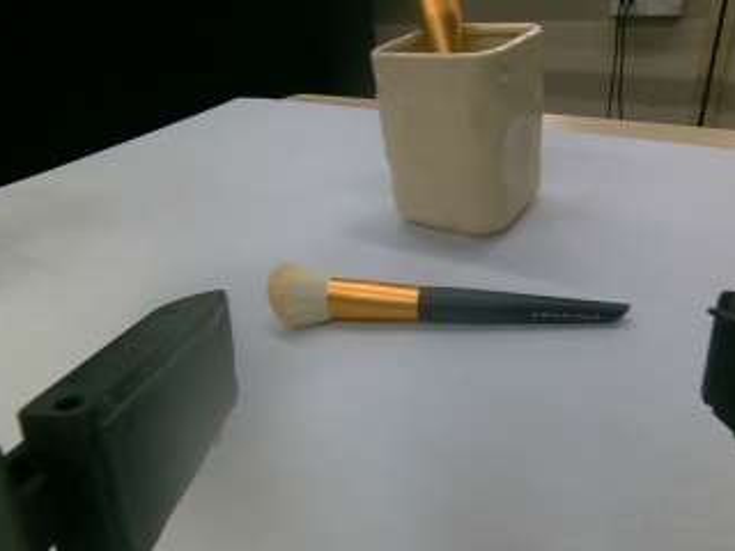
Q: Distance of the makeup brush located at 315,299 from the lens? [m] Tell me briefly.
A: Approximately 0.247 m.
Q: how wide the cup located at 460,99 is? [m] Tell me briefly.
A: 0.095 m wide.
Q: what is distance of the cup located at 460,99 to the camera
[m] Tell me briefly.
A: Roughly 0.257 m from the viewpoint.
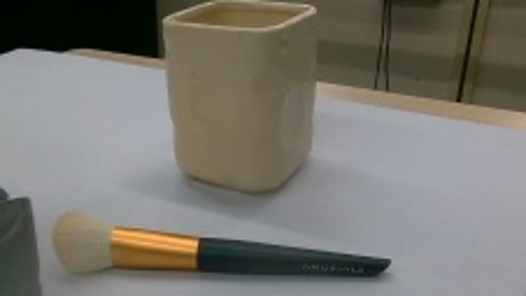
Q: Distance of the small brush located at 94,245 from the lens? [m] Tell me briefly.
A: Approximately 0.261 m.
Q: what is distance of the cup located at 238,40 to the camera
[m] Tell me briefly.
A: Roughly 0.283 m from the viewpoint.
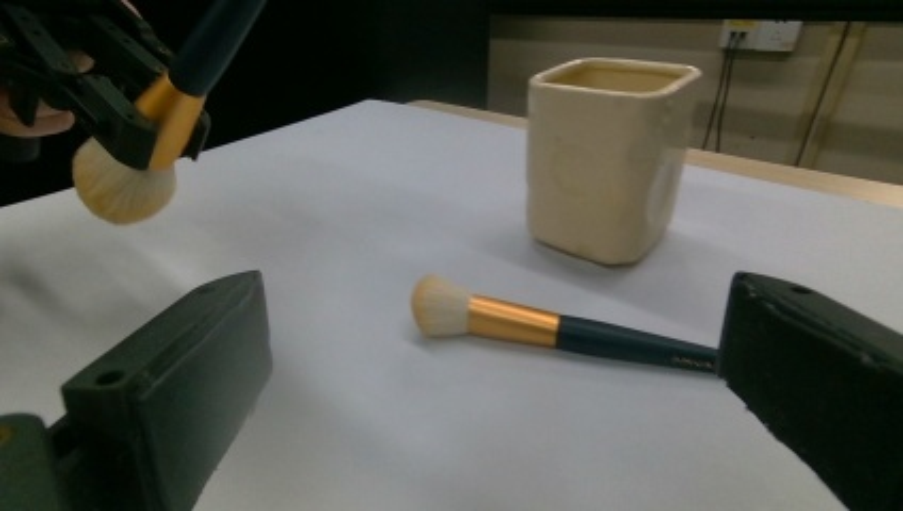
Q: Distance of the cream square cup located at 610,105 from the lens? [m] Tell me briefly.
A: Approximately 0.238 m.
Q: what is distance of the small brush located at 452,314 to the camera
[m] Tell me briefly.
A: Roughly 0.239 m from the viewpoint.
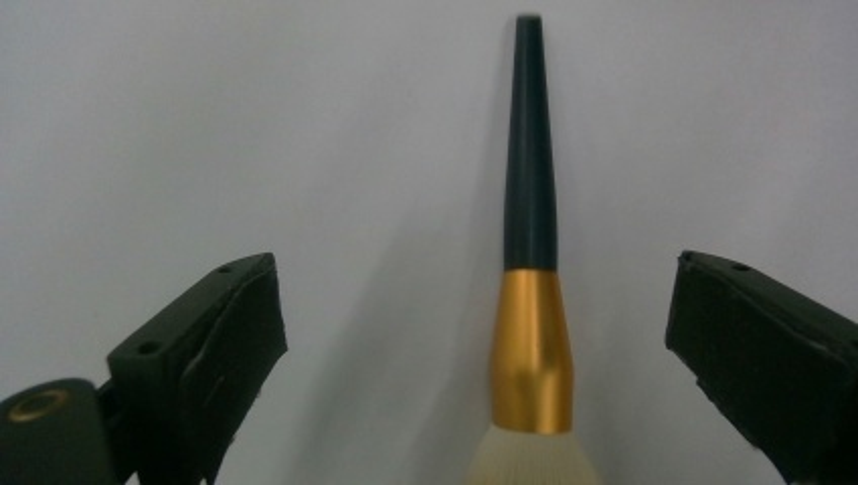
Q: Distance of the gold ferrule located at 531,354 from the lens? [m] Tell me briefly.
A: Approximately 0.125 m.
